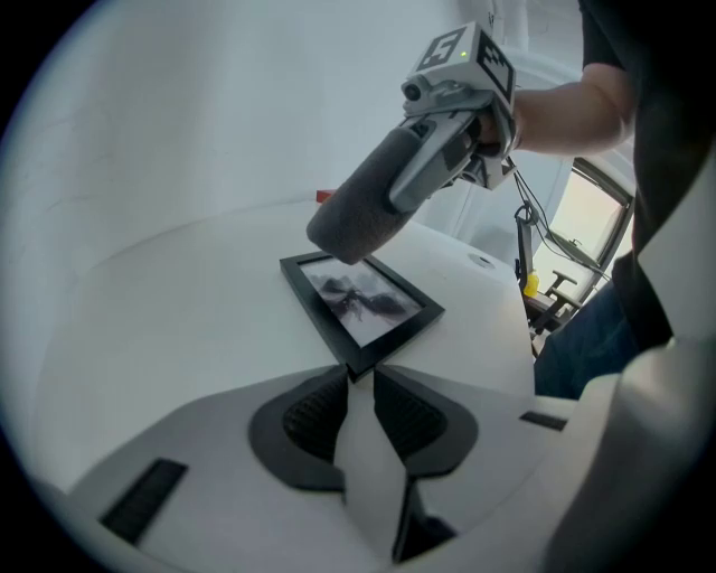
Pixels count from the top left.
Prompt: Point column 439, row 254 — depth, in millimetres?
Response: 310

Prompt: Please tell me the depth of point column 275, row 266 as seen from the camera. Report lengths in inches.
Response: 7.6

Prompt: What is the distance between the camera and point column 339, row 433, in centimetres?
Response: 7.9

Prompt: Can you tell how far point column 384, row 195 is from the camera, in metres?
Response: 0.119

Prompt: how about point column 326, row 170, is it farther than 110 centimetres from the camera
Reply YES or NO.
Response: NO.

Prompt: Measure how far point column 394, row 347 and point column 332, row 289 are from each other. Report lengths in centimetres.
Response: 8.3

